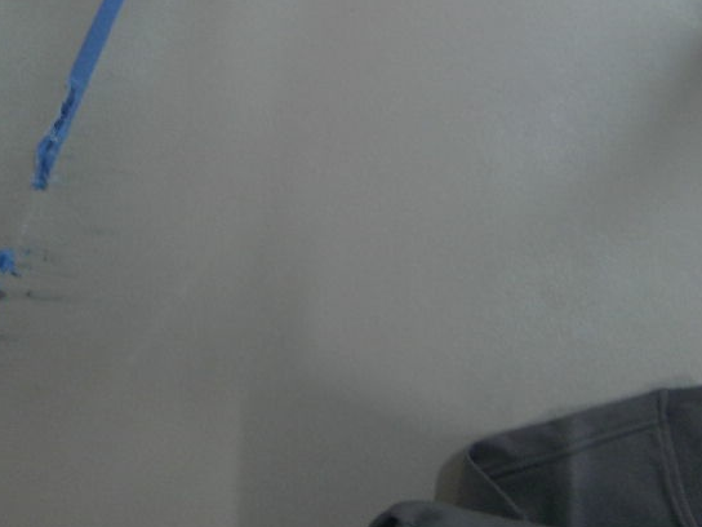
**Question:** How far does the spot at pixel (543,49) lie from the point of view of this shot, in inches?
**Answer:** Around 13.1 inches

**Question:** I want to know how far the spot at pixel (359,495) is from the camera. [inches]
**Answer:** Around 9.6 inches

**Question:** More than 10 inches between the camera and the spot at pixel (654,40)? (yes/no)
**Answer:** Yes

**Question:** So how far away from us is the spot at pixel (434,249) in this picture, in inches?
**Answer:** Around 11.2 inches

